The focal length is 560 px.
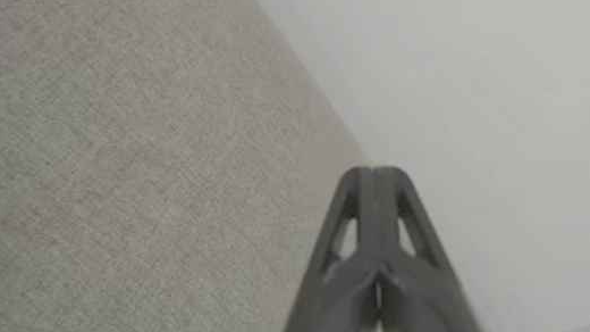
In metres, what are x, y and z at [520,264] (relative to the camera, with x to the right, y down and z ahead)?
(0.318, 0.140, 0.777)

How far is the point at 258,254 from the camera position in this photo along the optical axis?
282mm

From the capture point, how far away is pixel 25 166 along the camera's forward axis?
0.207 m

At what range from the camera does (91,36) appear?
25.4cm

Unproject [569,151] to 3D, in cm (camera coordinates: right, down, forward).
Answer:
(33.4, -1.6, 65.0)

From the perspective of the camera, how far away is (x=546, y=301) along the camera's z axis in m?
0.812

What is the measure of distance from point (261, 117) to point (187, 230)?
10.5cm

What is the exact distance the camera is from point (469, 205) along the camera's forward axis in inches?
28.85

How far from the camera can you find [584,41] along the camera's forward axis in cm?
56.4

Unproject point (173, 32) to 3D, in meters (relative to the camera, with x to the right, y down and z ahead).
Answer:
(-0.064, -0.072, 0.305)

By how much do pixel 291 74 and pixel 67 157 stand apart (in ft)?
0.665

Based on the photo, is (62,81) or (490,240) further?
(490,240)

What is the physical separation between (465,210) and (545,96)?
0.199 metres

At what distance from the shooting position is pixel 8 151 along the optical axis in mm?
204

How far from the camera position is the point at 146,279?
8.97 inches

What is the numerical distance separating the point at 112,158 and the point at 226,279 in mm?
71

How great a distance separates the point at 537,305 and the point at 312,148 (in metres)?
0.608

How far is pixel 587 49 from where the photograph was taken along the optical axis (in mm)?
568

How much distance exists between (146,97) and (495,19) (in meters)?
0.437

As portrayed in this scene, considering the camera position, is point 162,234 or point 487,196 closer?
point 162,234
